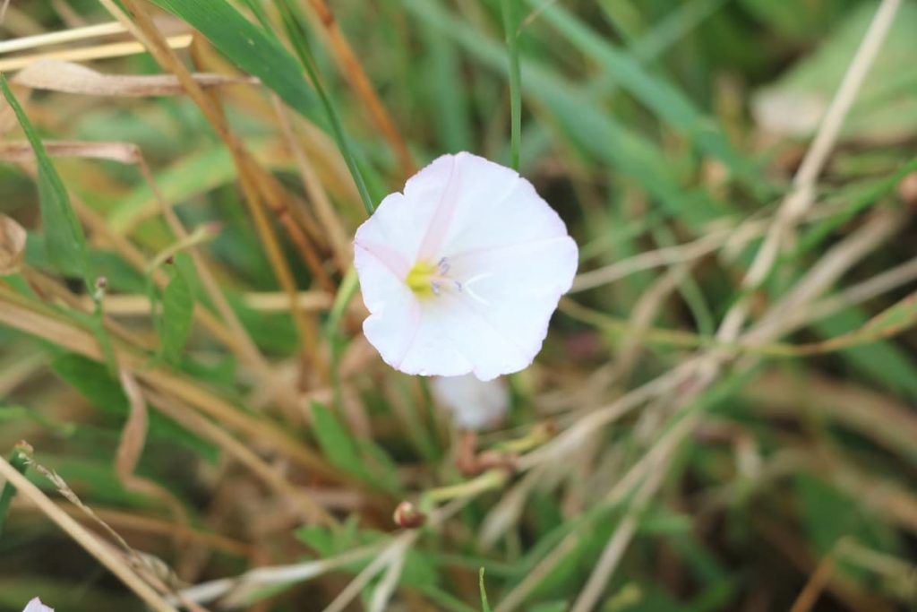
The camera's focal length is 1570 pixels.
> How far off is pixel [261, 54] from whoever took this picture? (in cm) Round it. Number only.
17
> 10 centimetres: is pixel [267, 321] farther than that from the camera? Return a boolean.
true
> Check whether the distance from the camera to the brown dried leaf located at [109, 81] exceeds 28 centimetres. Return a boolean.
false
